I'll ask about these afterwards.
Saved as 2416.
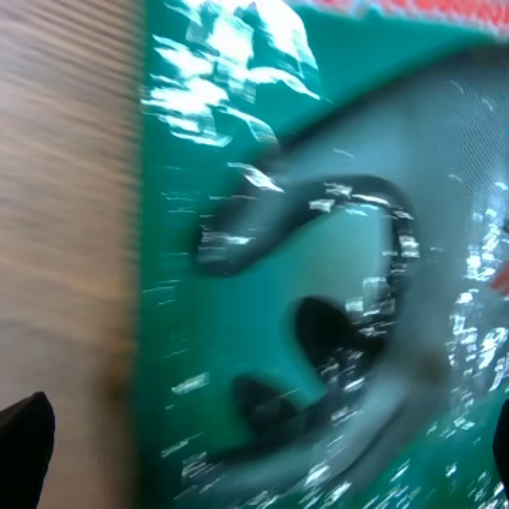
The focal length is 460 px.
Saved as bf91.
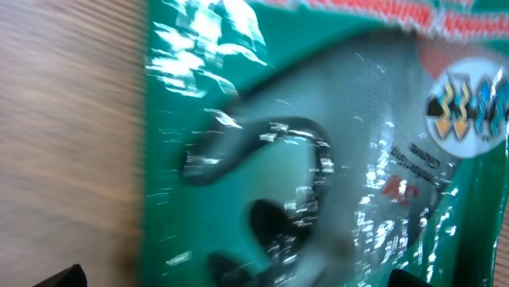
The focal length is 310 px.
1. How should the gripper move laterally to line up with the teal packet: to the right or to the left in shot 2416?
right
